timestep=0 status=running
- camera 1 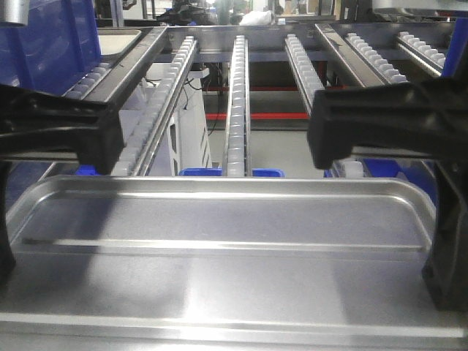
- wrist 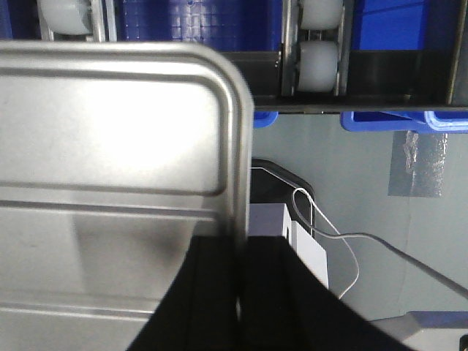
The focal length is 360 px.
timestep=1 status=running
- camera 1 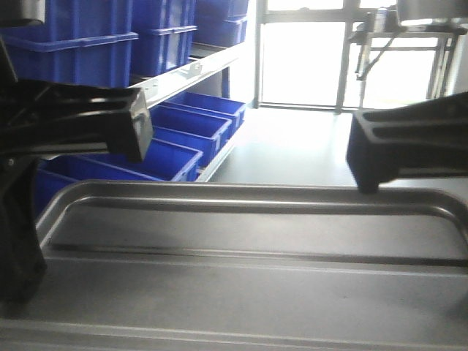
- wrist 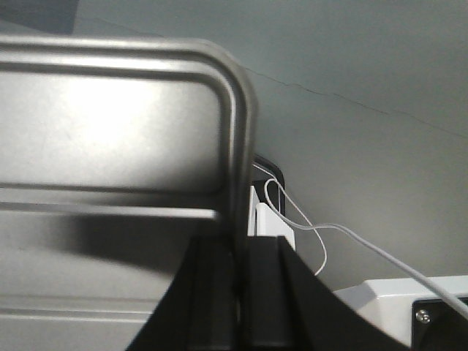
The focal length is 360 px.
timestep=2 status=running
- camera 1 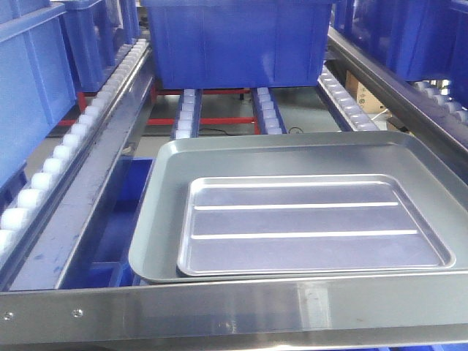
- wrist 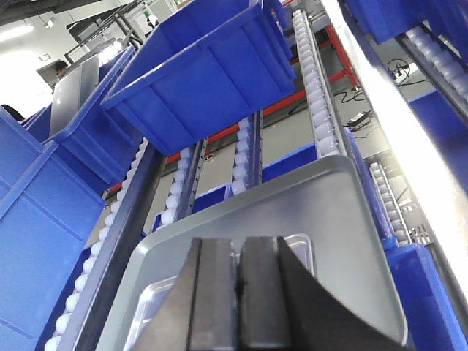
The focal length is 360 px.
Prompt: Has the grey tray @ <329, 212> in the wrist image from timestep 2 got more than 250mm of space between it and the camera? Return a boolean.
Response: True

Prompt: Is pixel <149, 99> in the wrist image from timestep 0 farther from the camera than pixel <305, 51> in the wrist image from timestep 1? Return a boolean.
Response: False

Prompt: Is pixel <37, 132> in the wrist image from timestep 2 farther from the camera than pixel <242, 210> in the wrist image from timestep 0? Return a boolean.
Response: True

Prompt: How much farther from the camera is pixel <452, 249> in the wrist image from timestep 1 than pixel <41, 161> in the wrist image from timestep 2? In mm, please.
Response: 542

